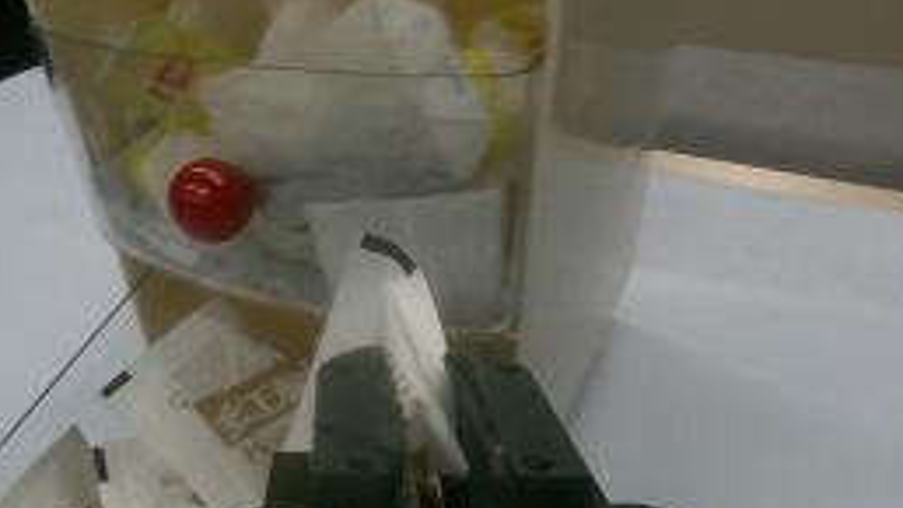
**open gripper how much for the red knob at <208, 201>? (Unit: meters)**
0.017 meters

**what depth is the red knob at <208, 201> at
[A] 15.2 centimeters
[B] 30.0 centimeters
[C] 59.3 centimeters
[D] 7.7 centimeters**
A

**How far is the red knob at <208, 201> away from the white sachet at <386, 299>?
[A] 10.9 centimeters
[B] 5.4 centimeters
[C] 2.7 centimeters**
B

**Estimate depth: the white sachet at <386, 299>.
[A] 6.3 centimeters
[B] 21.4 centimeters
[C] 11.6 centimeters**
C

